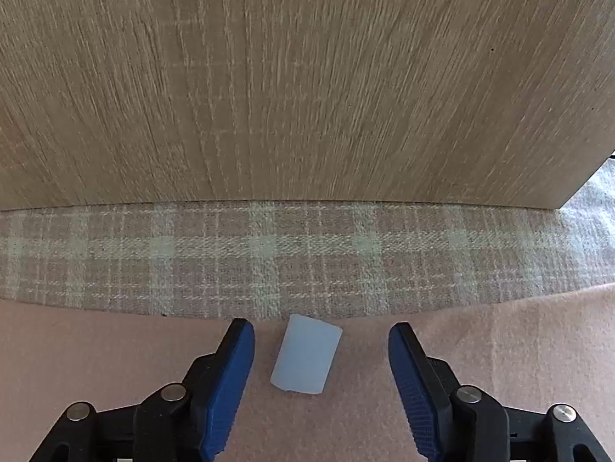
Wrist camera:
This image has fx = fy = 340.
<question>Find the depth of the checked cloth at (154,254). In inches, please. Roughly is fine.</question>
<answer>5 inches</answer>
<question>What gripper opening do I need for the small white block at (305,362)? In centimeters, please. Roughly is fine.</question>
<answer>2 centimeters</answer>
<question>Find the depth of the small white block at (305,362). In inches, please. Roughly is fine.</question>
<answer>5 inches</answer>
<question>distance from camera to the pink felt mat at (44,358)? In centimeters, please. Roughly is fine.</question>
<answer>11 centimeters</answer>
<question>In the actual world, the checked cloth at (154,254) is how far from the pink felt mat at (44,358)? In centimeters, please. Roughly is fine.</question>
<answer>8 centimeters</answer>
